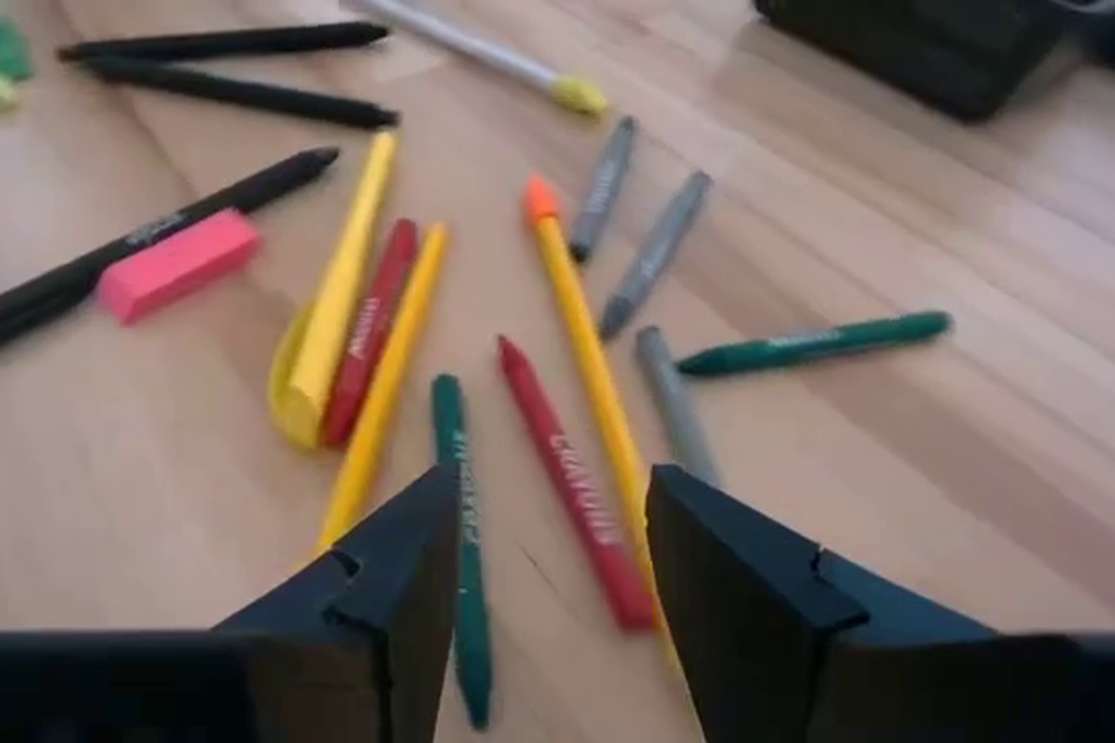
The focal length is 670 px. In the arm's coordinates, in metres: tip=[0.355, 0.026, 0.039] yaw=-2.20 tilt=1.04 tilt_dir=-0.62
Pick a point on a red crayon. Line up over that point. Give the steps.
Red crayon: pixel (568, 496)
Where the gripper would land: (547, 612)
Offset right in the image ≈ 0.006 m
Offset up in the image ≈ 0.028 m
Image right, in the arm's axes = (cos(yaw), sin(yaw)) = (cos(-2.20), sin(-2.20)) = (-0.589, -0.808)
Image up, in the arm's axes = (-sin(yaw), cos(yaw)) = (0.808, -0.589)
Move = offset right × image right + offset up × image up = 0.006 × (-0.589, -0.808) + 0.028 × (0.808, -0.589) = (0.019, -0.021) m
Goal = tip + move = (0.355, 0.026) + (0.019, -0.021) = (0.374, 0.005) m
Distance to move = √(0.019² + (-0.021)²) = 0.028 m
Already lined up (within 0.02 m)? 0.028 ≥ 0.02, so no
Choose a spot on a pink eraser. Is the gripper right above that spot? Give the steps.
Pink eraser: pixel (178, 263)
Where the gripper would land: (547, 612)
Offset right in the image ≈ -0.112 m
Offset up in the image ≈ 0.104 m
Image right, in the arm's axes = (cos(yaw), sin(yaw)) = (cos(-2.20), sin(-2.20)) = (-0.589, -0.808)
Image up, in the arm's axes = (-sin(yaw), cos(yaw)) = (0.808, -0.589)
Move = offset right × image right + offset up × image up = -0.112 × (-0.589, -0.808) + 0.104 × (0.808, -0.589) = (0.150, 0.029) m
Goal = tip + move = (0.355, 0.026) + (0.150, 0.029) = (0.505, 0.055) m
Distance to move = √(0.150² + 0.029²) = 0.153 m
Lined up (within 0.02 m)? 0.153 ≥ 0.02, so no
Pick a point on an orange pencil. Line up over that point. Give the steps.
Orange pencil: pixel (583, 362)
Where the gripper would land: (547, 612)
Offset right in the image ≈ 0.013 m
Offset up in the image ≈ 0.070 m
Image right, in the arm's axes = (cos(yaw), sin(yaw)) = (cos(-2.20), sin(-2.20)) = (-0.589, -0.808)
Image up, in the arm's axes = (-sin(yaw), cos(yaw)) = (0.808, -0.589)
Move = offset right × image right + offset up × image up = 0.013 × (-0.589, -0.808) + 0.070 × (0.808, -0.589) = (0.049, -0.052) m
Goal = tip + move = (0.355, 0.026) + (0.049, -0.052) = (0.404, -0.026) m
Distance to move = √(0.049² + (-0.052)²) = 0.071 m
Already lined up (within 0.02 m)? 0.071 ≥ 0.02, so no
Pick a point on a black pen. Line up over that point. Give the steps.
Black pen: pixel (122, 252)
Where the gripper would land: (547, 612)
Offset right in the image ≈ -0.131 m
Offset up in the image ≈ 0.109 m
Image right, in the arm's axes = (cos(yaw), sin(yaw)) = (cos(-2.20), sin(-2.20)) = (-0.589, -0.808)
Image up, in the arm's axes = (-sin(yaw), cos(yaw)) = (0.808, -0.589)
Move = offset right × image right + offset up × image up = -0.131 × (-0.589, -0.808) + 0.109 × (0.808, -0.589) = (0.165, 0.042) m
Goal = tip + move = (0.355, 0.026) + (0.165, 0.042) = (0.520, 0.068) m
Distance to move = √(0.165² + 0.042²) = 0.170 m
Already lined up (within 0.02 m)? 0.170 ≥ 0.02, so no
